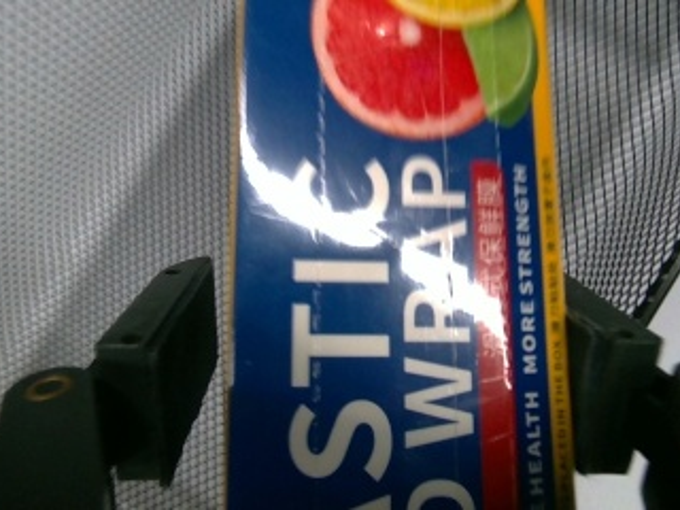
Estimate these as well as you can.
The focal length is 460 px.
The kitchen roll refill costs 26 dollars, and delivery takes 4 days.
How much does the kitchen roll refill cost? The kitchen roll refill costs 26 dollars.
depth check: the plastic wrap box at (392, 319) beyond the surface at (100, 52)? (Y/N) N
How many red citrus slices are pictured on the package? There is one red citrus slice pictured on it.
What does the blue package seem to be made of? It seems to be made of cardboard with a shiny surface.
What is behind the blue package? A grey mesh material is behind the blue package.
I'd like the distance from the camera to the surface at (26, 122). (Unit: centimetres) ~19.1 cm
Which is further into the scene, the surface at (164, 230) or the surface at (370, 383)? the surface at (164, 230)
